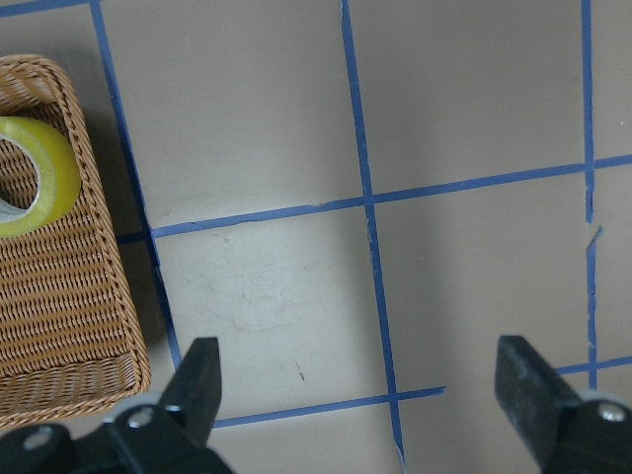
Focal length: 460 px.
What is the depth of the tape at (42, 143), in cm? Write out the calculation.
Physical size ≈ 9.7 cm
Edge pixels: (40, 121), (40, 226)
Apparent size = 226 - 121 = 105 px
Distance from the camera = focal length × physical size / apparent size = 460 × 9.7 / 105 = 42.5 cm
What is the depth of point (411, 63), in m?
0.466
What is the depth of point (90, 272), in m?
0.492
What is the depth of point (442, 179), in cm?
49.3
